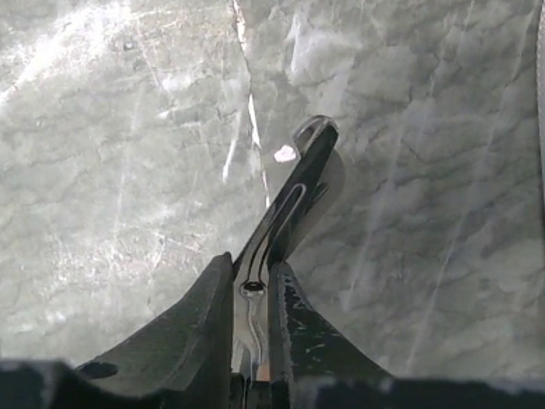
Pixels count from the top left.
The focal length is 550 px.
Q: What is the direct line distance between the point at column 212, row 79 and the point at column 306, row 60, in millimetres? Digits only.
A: 31
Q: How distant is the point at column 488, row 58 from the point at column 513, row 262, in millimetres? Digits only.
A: 71
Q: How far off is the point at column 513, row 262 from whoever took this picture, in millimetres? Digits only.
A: 190
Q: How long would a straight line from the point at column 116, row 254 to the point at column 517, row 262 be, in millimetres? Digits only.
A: 142
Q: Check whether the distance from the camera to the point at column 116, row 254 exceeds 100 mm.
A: yes
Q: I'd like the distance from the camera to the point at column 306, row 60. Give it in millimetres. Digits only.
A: 178
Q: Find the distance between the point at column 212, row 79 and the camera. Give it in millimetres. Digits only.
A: 181
